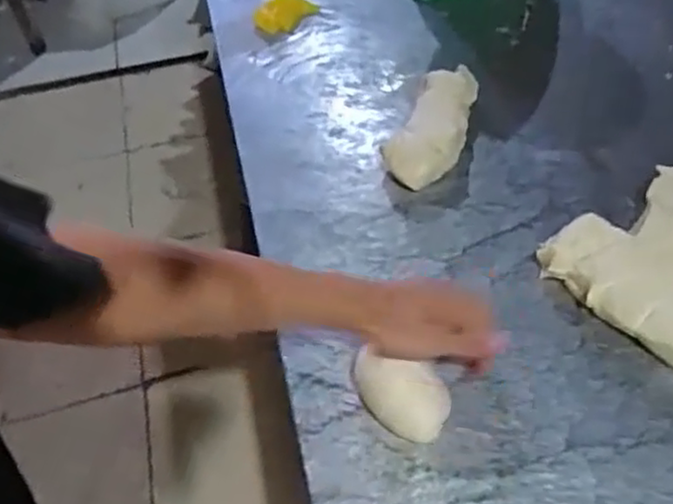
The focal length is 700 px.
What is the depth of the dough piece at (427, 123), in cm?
81.4
